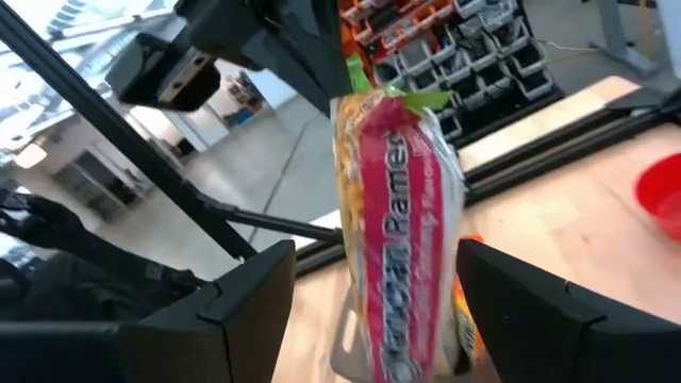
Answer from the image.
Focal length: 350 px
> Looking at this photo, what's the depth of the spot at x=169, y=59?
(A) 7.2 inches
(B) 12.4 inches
(A)
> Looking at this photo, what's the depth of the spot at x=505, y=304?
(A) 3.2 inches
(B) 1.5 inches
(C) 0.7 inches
(A)
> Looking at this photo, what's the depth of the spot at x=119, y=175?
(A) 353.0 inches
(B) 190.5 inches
(B)
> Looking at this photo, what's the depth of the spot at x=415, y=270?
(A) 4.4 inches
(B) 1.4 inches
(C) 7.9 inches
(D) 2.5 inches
(A)
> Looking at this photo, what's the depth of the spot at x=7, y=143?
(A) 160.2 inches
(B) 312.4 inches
(A)
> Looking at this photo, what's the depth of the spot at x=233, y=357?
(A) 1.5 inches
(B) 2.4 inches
(B)
